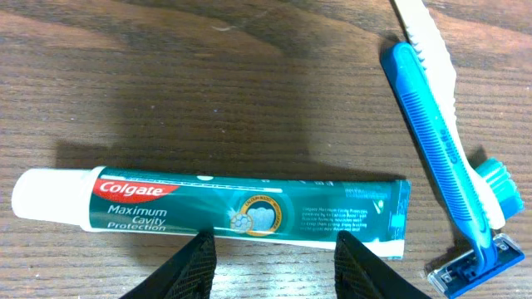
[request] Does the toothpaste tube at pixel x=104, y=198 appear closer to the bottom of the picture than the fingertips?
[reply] No.
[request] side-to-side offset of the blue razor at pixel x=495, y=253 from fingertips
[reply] From here, 9.9 centimeters to the right.
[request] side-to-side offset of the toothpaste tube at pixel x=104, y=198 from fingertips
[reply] From here, 5.6 centimeters to the left.
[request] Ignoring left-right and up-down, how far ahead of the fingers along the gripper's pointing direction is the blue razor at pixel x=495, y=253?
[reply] Approx. 1.3 centimeters.
